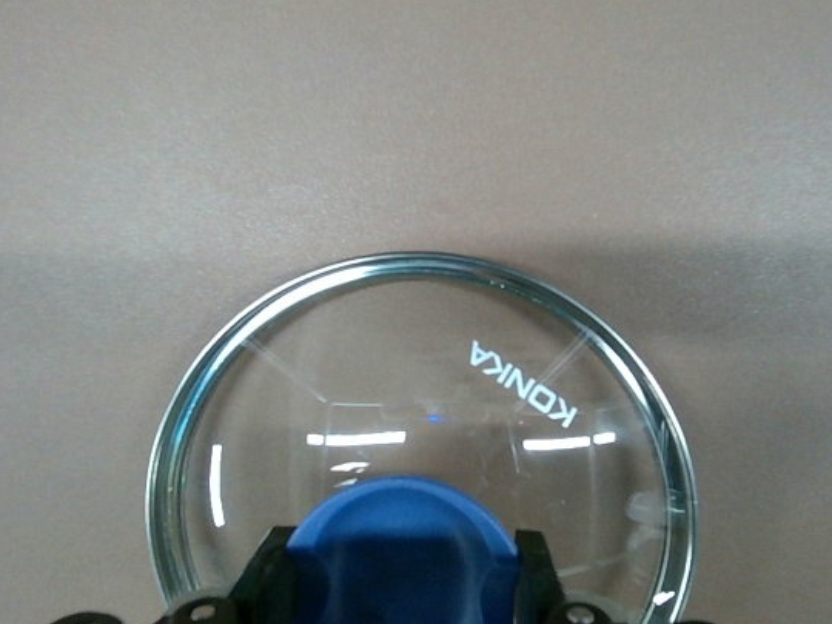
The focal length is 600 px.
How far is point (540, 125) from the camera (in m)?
0.18
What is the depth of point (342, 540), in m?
0.15
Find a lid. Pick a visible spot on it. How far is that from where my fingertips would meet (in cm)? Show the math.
Where the fingertips would meet: at (406, 582), depth: about 16.4 cm
Lid: at (447, 369), depth: about 19.2 cm
Forward = object depth - fingertip depth = 19.2 - 16.4 = 2.8 cm
Right of the fingertips: about 1.1 cm
Down from the fingertips: about -5.8 cm
Total distance = sqrt(forward^2 + right^2 + down^2) = sqrt(2.8^2 + 1.1^2 + (-5.8)^2) = 6.5 cm
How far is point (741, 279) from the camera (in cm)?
19.1
